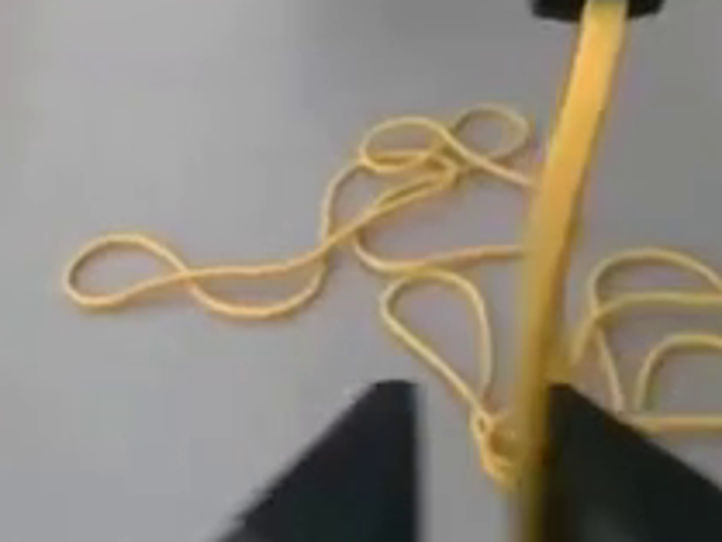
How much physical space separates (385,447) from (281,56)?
348 millimetres

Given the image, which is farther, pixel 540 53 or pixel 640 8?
pixel 540 53

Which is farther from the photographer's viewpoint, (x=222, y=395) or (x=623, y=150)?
(x=623, y=150)

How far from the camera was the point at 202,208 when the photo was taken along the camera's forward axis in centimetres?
36.0

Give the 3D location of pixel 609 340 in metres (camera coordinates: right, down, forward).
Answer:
(0.069, 0.019, 0.310)

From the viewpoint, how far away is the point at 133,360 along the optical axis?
12.33 inches

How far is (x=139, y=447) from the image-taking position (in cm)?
29.2

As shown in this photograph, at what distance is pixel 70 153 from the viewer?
1.264 ft

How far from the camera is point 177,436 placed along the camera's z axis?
11.53 inches

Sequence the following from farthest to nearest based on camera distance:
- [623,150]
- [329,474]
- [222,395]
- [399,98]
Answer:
[399,98] → [623,150] → [222,395] → [329,474]

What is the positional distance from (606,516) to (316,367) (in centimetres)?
23.5

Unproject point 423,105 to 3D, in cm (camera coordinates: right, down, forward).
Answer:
(2.2, -5.9, 39.6)

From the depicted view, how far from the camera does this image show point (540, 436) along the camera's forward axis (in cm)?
9.3

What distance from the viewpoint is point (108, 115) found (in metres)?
0.40

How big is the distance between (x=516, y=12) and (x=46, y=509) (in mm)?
265

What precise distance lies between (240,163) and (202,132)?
2.4 cm

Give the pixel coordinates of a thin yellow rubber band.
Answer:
(564,201)

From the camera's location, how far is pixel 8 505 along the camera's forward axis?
280 mm
